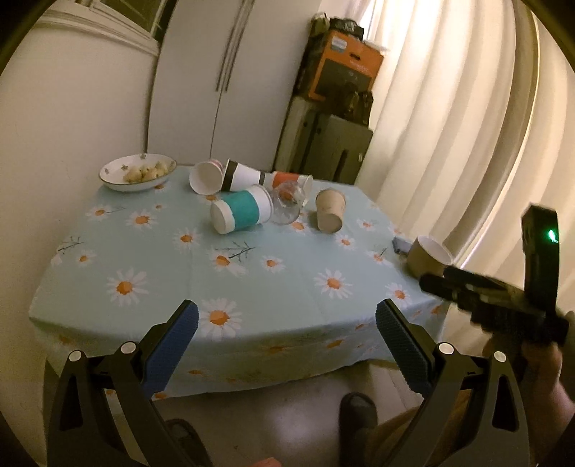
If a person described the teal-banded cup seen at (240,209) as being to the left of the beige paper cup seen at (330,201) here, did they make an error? no
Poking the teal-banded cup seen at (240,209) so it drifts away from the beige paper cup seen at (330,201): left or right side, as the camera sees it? right
